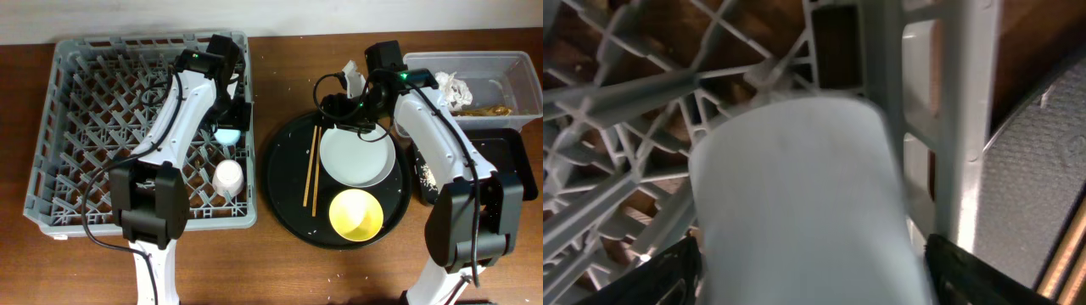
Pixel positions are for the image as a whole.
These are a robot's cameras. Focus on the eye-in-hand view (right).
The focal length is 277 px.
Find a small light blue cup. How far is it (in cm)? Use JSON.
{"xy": [798, 195], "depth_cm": 7.0}
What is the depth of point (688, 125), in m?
0.155
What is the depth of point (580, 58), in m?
0.149
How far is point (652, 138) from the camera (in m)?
0.158
